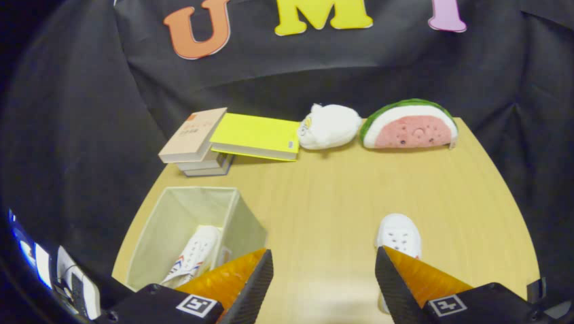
Query: depth check: pixel x=382, y=258 vs pixel x=432, y=282, which is farther
Result: Pixel x=382, y=258
Query: is pixel x=188, y=242 more distant from the lens than pixel x=297, y=274
Result: Yes
Query: Of the two, pixel x=334, y=299 and pixel x=295, y=130, which one is farther back?
Result: Pixel x=295, y=130
Query: How far is pixel x=188, y=242 from pixel x=244, y=37?
Result: 0.786 metres
Query: If I'm looking through this camera, how far away is pixel x=244, y=37?
Result: 0.687 metres
Query: what's the real distance pixel x=382, y=258 to pixel x=432, y=282
Result: 0.048 metres
